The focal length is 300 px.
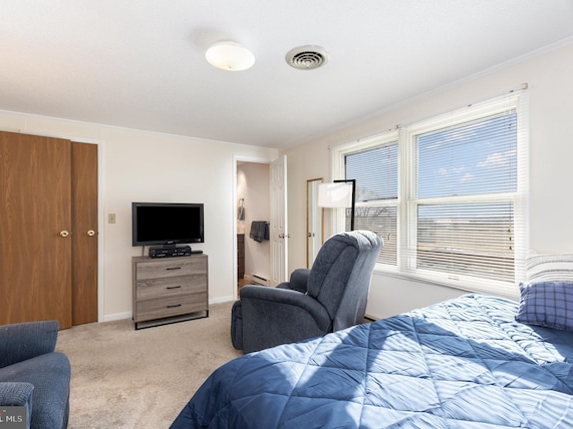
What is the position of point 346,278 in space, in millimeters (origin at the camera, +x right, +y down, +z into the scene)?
(407, 432, 2015)

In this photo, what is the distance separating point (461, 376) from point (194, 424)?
3.14 ft

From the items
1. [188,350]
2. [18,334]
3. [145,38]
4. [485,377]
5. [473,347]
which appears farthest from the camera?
[188,350]

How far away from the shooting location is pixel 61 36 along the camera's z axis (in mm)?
1773

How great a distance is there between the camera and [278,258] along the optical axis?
14.0 feet

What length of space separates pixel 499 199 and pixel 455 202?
346 mm

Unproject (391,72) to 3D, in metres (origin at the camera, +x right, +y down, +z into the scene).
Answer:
(0.83, -1.12, 2.35)

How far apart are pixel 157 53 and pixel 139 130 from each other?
1.97 m

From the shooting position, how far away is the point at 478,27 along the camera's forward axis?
1.81 meters

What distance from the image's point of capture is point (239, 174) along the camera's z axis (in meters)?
6.08

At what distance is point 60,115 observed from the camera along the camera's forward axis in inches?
124

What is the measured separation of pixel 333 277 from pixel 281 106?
6.09ft

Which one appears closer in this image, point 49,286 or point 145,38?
point 145,38

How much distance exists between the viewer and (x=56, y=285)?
122 inches

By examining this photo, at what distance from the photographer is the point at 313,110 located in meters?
3.16

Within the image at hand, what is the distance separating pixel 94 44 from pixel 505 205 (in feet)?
10.3

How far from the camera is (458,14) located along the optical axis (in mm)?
1685

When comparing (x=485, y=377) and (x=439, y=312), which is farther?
(x=439, y=312)

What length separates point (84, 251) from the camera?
3.37 metres

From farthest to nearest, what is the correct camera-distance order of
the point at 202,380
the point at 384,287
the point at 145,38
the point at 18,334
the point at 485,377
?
the point at 384,287 → the point at 202,380 → the point at 145,38 → the point at 18,334 → the point at 485,377

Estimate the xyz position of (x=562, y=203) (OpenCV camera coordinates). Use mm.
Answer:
(1811, -70, 1993)

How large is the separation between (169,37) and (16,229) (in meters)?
2.61

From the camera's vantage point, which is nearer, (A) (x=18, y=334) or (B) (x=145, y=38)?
(A) (x=18, y=334)
